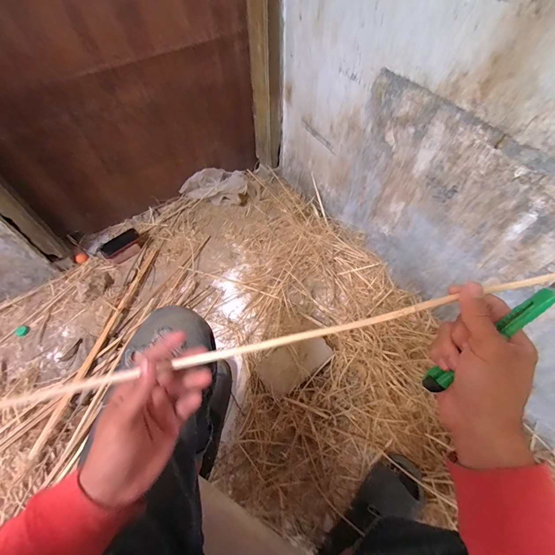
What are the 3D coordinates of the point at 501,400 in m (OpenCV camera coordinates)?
(0.177, 0.097, 0.244)

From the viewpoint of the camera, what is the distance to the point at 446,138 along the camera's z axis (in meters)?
0.632

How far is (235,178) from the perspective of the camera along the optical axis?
3.861ft

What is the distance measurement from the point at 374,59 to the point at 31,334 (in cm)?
122.1

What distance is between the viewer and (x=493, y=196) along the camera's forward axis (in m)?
0.603

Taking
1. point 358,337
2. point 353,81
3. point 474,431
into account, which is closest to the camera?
point 474,431

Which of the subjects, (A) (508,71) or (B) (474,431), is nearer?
(B) (474,431)

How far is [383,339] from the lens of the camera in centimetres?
87.5

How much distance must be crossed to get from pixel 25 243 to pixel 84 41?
0.589 metres

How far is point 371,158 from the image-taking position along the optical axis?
829 millimetres

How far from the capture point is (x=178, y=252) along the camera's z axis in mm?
1107

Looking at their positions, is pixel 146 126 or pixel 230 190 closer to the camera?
pixel 146 126

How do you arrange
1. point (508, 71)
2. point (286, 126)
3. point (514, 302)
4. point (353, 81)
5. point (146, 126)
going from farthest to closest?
point (286, 126) > point (146, 126) > point (353, 81) > point (514, 302) > point (508, 71)

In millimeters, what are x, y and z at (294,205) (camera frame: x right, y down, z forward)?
(61, -266, 1151)

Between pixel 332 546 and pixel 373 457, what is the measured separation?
22.0 cm

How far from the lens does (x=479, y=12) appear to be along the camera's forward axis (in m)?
0.491

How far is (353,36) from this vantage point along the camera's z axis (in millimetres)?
707

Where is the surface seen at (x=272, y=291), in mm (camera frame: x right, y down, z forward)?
(-16, 46, 1005)

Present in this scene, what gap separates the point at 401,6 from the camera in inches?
23.21

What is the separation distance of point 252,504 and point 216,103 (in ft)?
3.943

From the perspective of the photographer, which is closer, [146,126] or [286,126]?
[146,126]

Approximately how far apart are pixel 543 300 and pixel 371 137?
659mm

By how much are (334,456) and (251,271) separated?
1.950ft
